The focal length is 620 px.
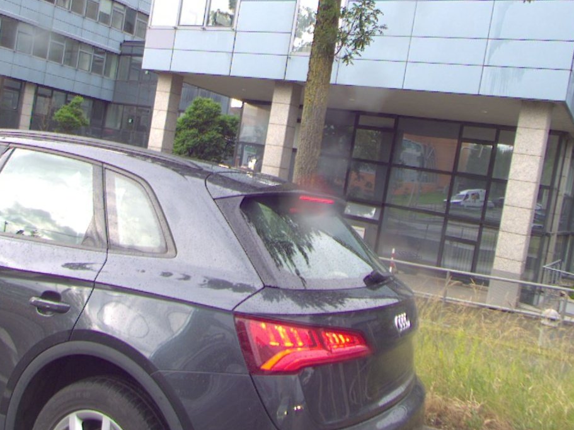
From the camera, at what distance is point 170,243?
2444mm

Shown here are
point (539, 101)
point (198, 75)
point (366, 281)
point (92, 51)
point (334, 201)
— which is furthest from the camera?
point (92, 51)

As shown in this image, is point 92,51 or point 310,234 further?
point 92,51

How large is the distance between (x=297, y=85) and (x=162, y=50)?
17.3 ft

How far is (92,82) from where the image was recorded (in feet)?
135

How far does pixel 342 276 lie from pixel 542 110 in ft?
50.0

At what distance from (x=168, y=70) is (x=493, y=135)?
1319cm

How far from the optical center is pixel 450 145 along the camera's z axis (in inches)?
932

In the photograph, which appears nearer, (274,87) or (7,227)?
(7,227)

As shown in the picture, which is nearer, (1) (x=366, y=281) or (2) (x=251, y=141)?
(1) (x=366, y=281)

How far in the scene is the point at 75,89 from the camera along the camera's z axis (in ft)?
131

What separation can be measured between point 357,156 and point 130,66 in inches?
902

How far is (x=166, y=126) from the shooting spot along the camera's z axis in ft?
73.8

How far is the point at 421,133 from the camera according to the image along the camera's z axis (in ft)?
79.1

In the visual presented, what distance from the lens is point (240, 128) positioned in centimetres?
2778

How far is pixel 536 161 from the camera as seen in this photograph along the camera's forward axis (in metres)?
16.9

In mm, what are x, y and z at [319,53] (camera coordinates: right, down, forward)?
(308, -1560, 6251)

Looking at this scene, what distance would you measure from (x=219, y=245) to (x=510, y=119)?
65.9ft

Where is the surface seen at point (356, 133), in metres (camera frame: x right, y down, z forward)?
(2.72, -3.17, 25.36)

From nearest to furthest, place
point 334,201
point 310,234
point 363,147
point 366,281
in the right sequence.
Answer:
point 366,281, point 334,201, point 310,234, point 363,147

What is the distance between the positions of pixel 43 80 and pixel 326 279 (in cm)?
3860

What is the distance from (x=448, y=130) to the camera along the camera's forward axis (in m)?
23.7

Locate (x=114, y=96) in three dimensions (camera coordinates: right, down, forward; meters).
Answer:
(-12.27, -8.17, 43.07)
